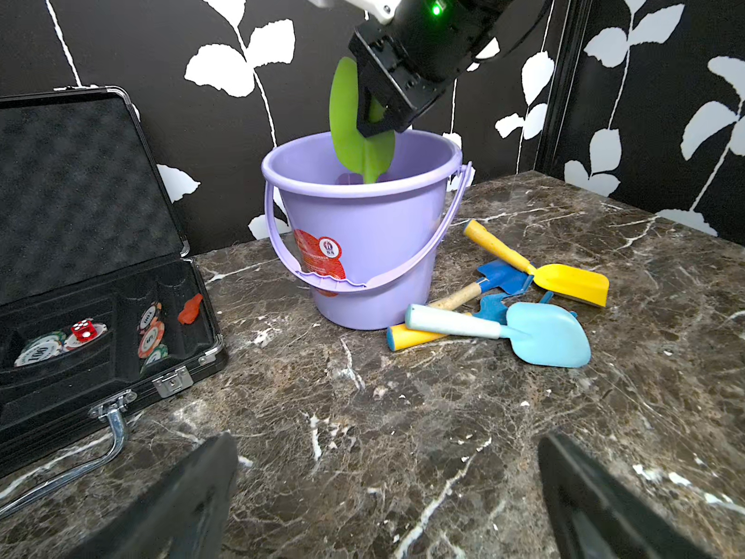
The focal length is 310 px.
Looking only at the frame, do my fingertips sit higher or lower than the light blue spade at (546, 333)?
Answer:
Lower.
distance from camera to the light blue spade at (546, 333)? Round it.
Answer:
Approximately 35 centimeters.
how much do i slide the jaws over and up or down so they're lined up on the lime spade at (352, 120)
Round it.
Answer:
Left: 3 centimeters, up: 7 centimeters.
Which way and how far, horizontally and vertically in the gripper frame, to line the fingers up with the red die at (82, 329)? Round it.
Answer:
Left: 34 centimeters, down: 13 centimeters.
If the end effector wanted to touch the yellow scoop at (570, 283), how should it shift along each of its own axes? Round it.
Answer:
Right: 24 centimeters, down: 11 centimeters, forward: 30 centimeters.
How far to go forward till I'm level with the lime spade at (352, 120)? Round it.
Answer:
Approximately 27 centimeters.
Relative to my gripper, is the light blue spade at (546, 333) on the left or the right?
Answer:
Right.
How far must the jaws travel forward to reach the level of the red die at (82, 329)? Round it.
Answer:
Approximately 22 centimeters.
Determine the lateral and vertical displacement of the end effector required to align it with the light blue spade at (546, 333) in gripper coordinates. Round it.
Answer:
Right: 18 centimeters, down: 13 centimeters.
